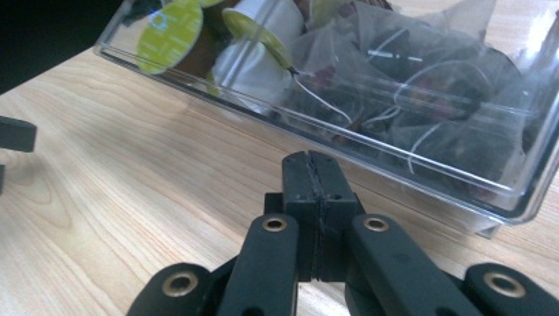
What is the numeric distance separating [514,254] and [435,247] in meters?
0.037

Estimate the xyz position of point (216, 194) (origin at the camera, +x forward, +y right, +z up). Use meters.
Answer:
(0.210, -0.045, -0.026)

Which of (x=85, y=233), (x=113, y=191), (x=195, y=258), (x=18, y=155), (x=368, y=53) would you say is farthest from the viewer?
(x=18, y=155)

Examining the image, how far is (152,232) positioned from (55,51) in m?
0.461

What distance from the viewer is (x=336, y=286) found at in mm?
154

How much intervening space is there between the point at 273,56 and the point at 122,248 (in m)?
0.156

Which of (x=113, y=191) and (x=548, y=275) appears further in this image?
(x=113, y=191)

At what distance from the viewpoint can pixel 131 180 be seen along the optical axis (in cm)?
23.4

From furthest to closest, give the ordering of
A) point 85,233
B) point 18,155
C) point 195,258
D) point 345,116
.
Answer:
point 18,155 > point 85,233 > point 195,258 > point 345,116

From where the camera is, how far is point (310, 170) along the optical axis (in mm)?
102

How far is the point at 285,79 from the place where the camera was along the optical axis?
0.179m

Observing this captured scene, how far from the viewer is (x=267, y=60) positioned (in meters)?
0.178

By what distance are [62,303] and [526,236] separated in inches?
10.33

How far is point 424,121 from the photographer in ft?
0.428

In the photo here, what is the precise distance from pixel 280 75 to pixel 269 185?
75 mm

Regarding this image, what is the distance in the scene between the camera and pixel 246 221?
7.48 inches

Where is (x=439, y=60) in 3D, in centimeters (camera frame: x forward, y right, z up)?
(14.2, 7.7, 4.7)

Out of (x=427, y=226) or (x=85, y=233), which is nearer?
(x=427, y=226)

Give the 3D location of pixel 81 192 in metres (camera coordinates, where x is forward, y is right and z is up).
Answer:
(0.234, -0.157, -0.028)

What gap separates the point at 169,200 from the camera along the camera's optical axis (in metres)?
0.213

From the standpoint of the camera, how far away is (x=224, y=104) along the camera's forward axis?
0.477ft

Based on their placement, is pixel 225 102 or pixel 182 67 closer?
pixel 225 102

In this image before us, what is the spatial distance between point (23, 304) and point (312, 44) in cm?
22.8
